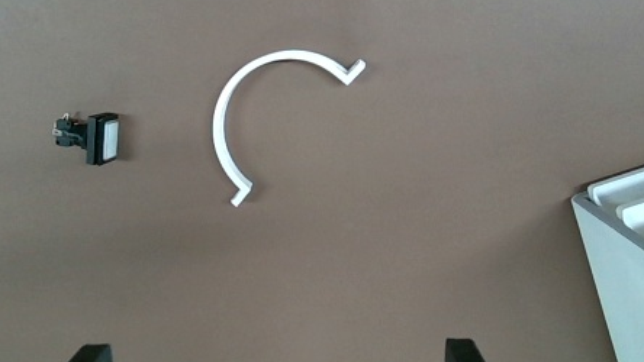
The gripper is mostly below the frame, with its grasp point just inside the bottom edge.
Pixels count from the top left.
Are my finger tips less than 38 inches off from the curved white plastic clip? (Y/N) Answer: Y
